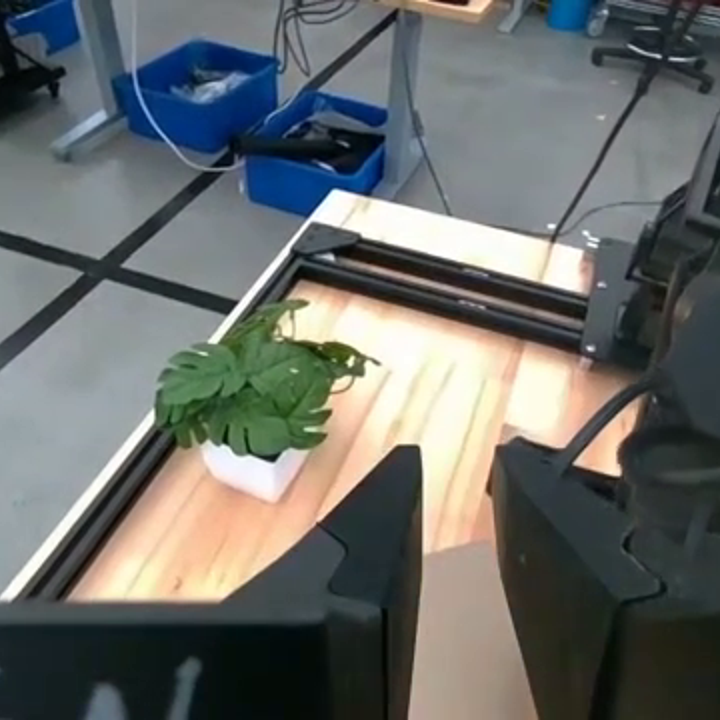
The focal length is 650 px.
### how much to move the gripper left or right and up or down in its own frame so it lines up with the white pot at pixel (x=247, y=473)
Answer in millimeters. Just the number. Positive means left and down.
124, 180

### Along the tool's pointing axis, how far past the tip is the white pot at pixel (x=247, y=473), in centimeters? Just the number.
32.1

